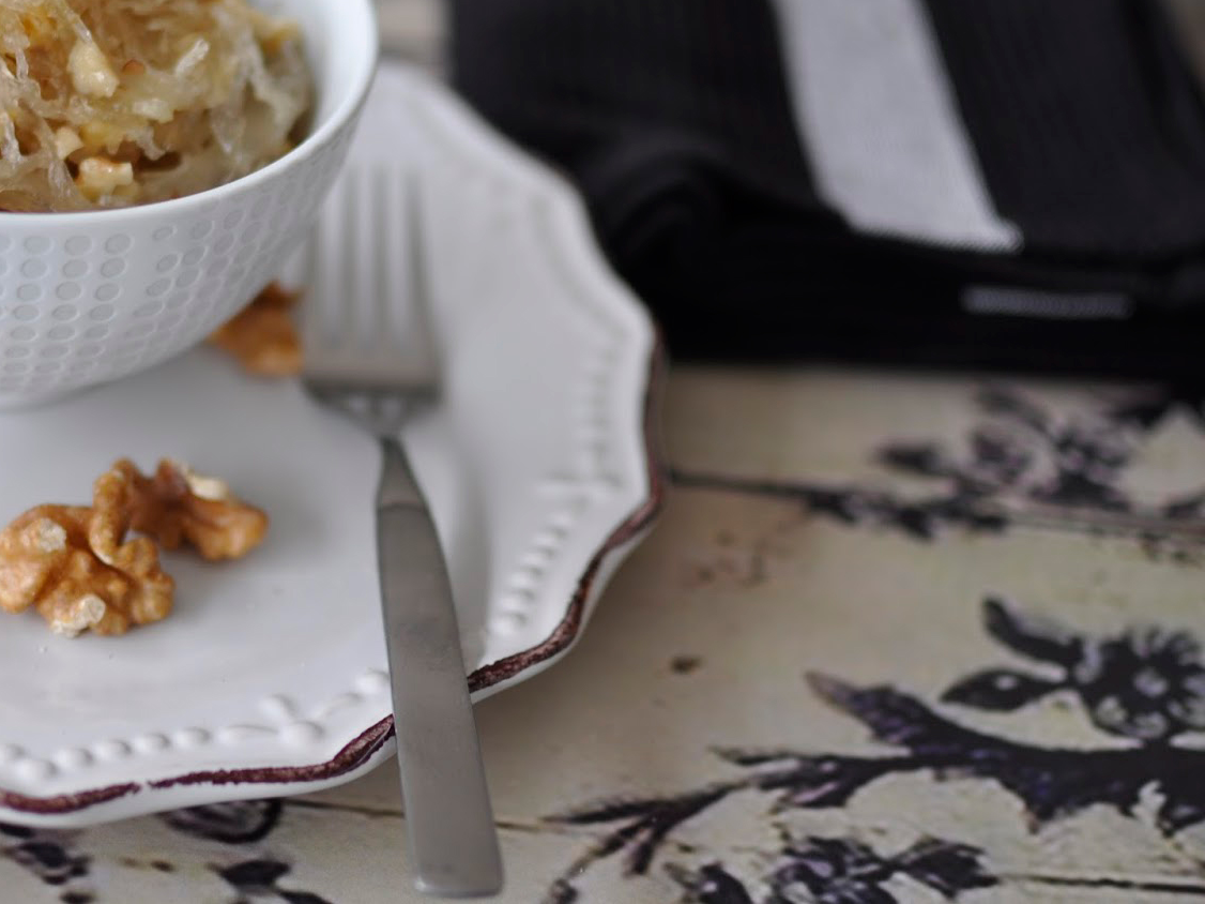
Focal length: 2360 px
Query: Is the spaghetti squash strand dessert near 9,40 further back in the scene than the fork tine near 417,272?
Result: no
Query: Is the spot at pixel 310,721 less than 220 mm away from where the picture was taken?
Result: no
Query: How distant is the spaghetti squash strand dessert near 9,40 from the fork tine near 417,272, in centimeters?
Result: They're about 10.5 cm apart.
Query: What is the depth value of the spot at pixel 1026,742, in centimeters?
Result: About 36.9 cm from the camera.
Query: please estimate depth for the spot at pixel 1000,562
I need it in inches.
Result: About 15.9 in from the camera.
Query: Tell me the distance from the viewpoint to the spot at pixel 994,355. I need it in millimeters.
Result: Approximately 446 mm.
